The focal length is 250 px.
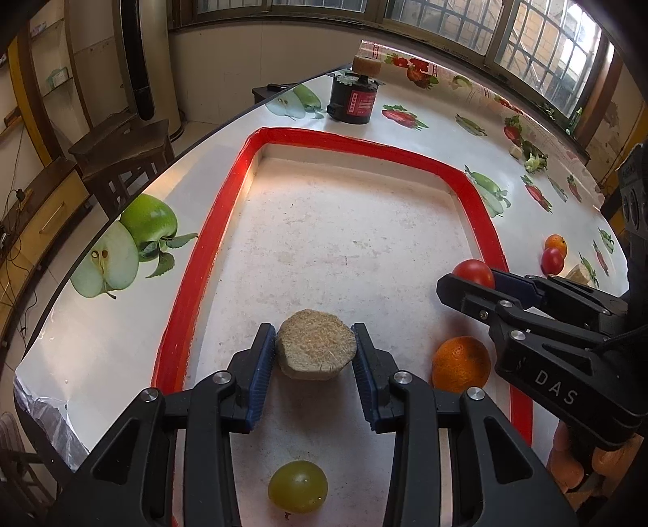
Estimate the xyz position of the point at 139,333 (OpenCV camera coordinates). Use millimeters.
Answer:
(-103, 40, 120)

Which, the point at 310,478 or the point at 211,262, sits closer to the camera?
the point at 310,478

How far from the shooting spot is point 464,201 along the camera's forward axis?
20.2 centimetres

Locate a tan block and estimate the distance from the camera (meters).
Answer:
[314,343], 0.102 meters

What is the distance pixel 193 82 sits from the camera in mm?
1302

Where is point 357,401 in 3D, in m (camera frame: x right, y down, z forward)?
(0.024, 0.070, 0.115)

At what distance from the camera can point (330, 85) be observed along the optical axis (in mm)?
311

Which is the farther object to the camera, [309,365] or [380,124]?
[380,124]

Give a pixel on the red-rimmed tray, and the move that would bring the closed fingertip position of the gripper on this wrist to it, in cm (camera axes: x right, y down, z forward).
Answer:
(211,251), offset (-5.6, -4.3, 0.1)

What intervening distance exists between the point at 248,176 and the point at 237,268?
8.2 cm

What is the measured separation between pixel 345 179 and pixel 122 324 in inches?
8.00

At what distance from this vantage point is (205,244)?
126mm

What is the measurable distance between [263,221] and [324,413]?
0.128 m

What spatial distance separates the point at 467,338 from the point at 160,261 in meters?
0.196

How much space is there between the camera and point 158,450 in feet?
0.155

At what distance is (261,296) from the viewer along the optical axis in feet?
0.460

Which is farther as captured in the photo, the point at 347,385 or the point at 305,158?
the point at 305,158

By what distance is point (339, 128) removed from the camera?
0.268 m

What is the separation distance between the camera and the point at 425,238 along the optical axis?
0.595 feet
